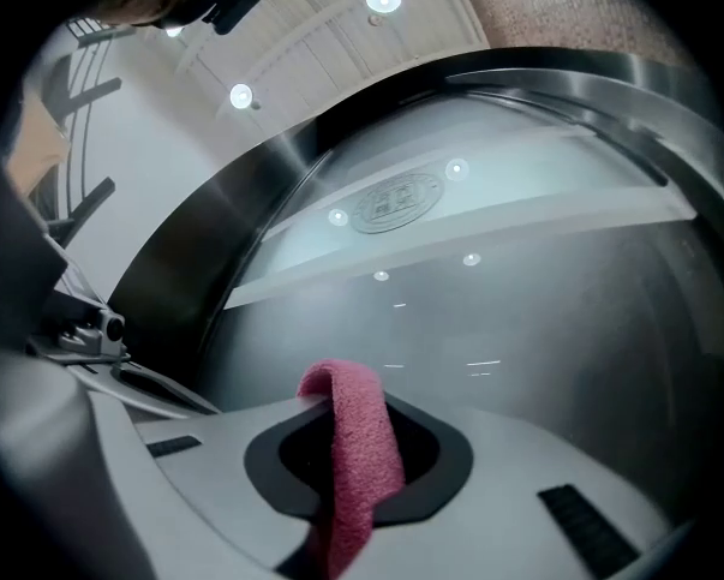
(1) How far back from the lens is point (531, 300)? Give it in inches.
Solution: 3 in
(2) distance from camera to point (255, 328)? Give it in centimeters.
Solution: 22 cm
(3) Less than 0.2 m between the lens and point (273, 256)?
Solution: Nope
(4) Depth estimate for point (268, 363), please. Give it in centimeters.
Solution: 17 cm
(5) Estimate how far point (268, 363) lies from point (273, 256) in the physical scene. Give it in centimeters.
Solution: 22 cm
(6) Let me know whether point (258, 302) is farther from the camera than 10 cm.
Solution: Yep
